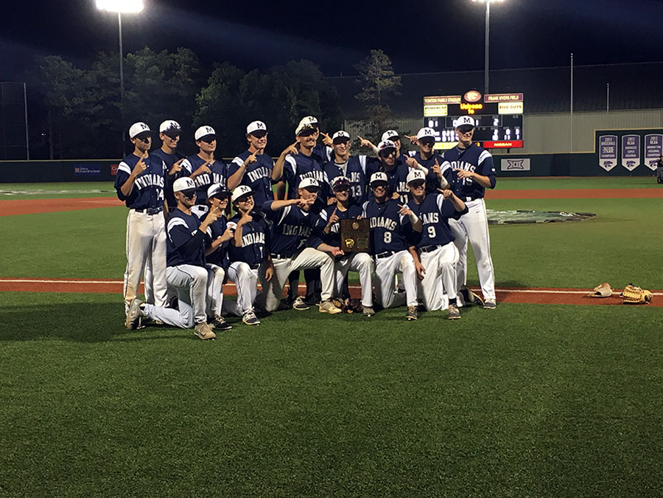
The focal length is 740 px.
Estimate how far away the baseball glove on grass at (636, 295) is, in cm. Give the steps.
Opposite edges: (620, 293), (652, 296)
True size ≈ 35.5 cm
Size in the image = sqrt((652 - 620)^2 + (296 - 293)^2) = 32 px
Depth = focal length * true size / size in the image = 740 * 35.5 / 32 = 820.9 cm
